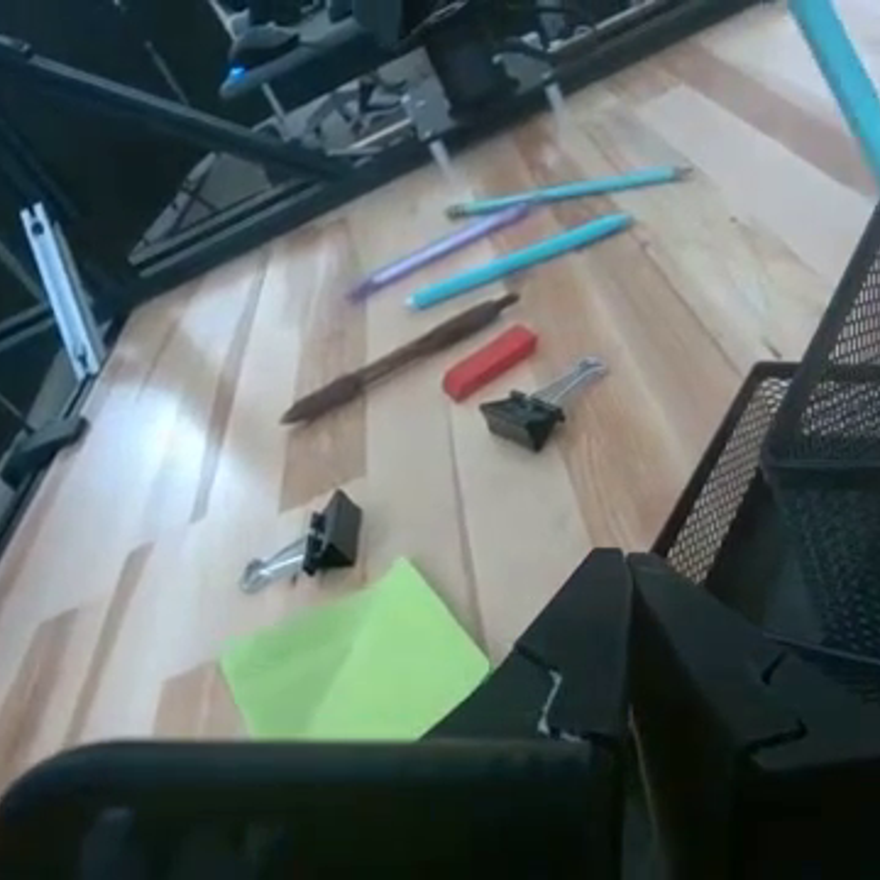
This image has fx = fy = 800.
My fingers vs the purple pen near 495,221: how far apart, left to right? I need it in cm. 4.8 cm left
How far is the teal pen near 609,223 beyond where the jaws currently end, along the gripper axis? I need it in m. 0.367 m
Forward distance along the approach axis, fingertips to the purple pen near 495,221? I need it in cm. 44.3 cm
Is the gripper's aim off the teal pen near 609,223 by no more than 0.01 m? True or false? false
